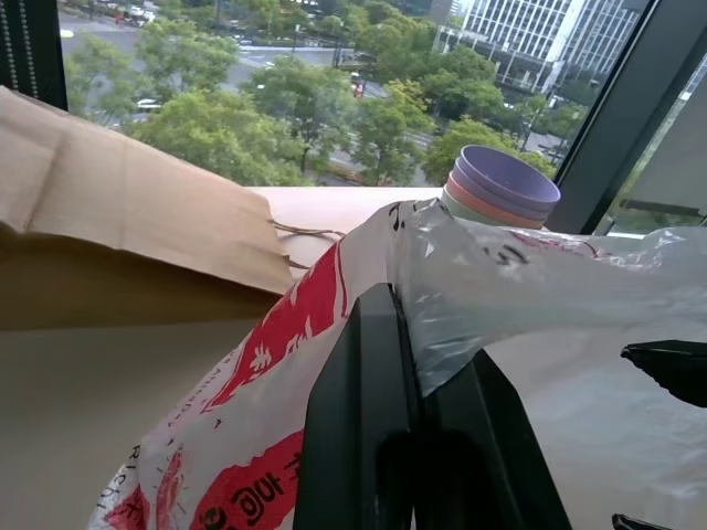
Q: How far away does the brown paper bag at (122, 221) sit from the point where this was shot? Give it in inches.
A: approx. 10.0 inches
Q: I'm trying to tell which is farther from the camera, the spot at pixel (263, 231) or the spot at pixel (87, 202).
A: the spot at pixel (263, 231)
Q: The spot at pixel (111, 218): less than 5 inches from camera? Answer yes or no.
A: no
Q: Between the spot at pixel (257, 346) and the spot at pixel (488, 159), which is nearer the lens?
A: the spot at pixel (257, 346)
Q: distance camera the spot at pixel (316, 436)
Give it in inches.
A: approx. 2.4 inches
Q: Where along the depth axis is the spot at pixel (484, 251), counting from the camera? Give it in inches.
A: approx. 3.5 inches
